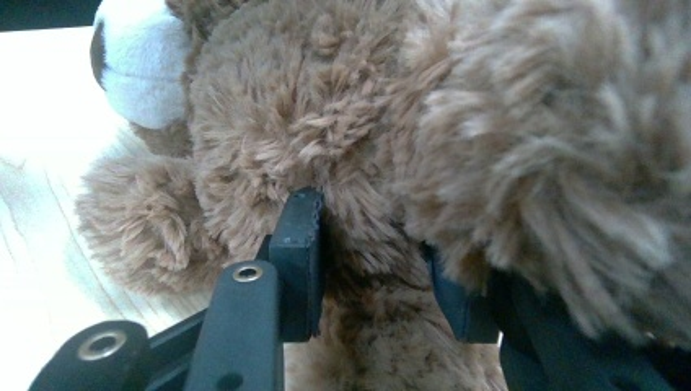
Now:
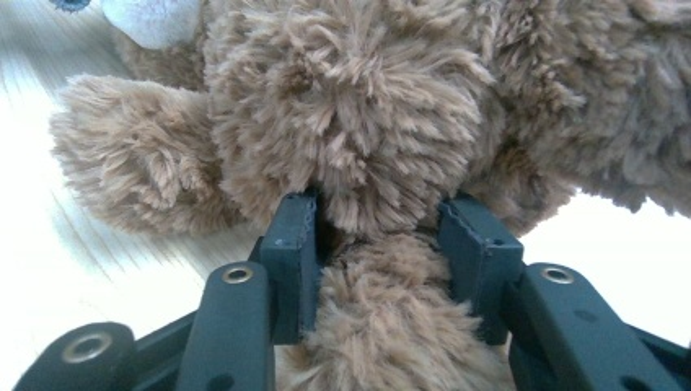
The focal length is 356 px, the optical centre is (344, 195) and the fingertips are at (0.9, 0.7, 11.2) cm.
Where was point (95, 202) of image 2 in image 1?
[117, 270]
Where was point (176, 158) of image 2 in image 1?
[187, 222]
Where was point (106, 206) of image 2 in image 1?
[127, 272]
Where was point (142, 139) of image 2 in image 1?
[155, 209]
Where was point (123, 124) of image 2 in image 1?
[138, 198]
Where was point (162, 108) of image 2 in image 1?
[171, 179]
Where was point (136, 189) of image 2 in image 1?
[152, 255]
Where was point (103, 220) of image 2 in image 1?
[125, 286]
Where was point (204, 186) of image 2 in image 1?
[213, 245]
